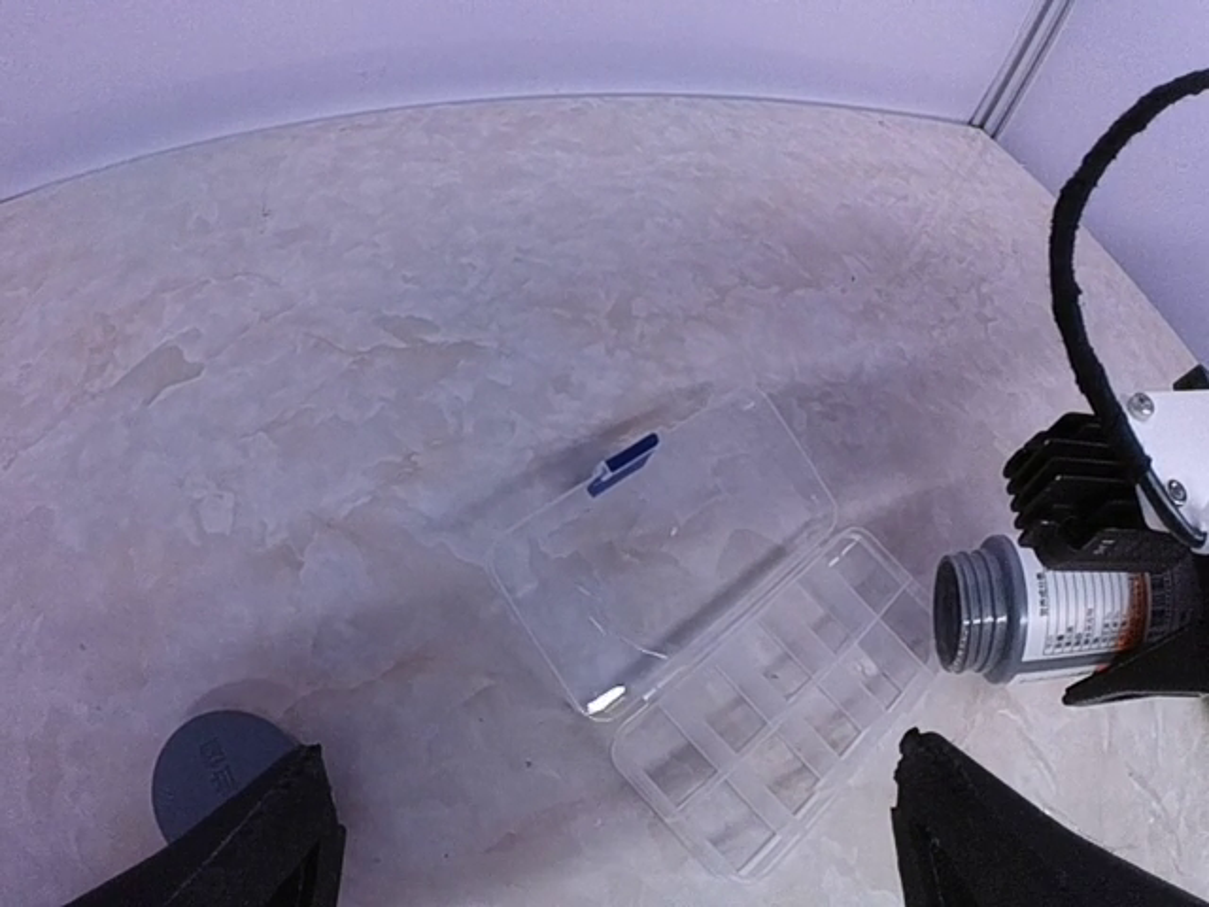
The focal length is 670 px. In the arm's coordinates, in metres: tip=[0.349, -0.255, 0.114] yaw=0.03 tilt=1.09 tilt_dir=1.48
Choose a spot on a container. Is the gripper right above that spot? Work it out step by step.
Container: pixel (752, 643)
Spot straight below the gripper: (538, 828)
Offset right in the image: about 0.075 m
Offset up in the image: about 0.064 m
Image right, in the arm's axes = (cos(yaw), sin(yaw)) = (cos(0.03), sin(0.03)) = (1.000, 0.030)
Image up, in the arm's axes = (-sin(yaw), cos(yaw)) = (-0.030, 1.000)
Move = offset right * image right + offset up * image up = 0.075 * (1.000, 0.030) + 0.064 * (-0.030, 1.000) = (0.073, 0.066) m
New position = tip + move = (0.349, -0.255) + (0.073, 0.066) = (0.422, -0.189) m
Distance to move = sqrt(0.073^2 + 0.066^2) = 0.098 m
Lined up (within 0.02 m)? 0.098 >= 0.02, so no
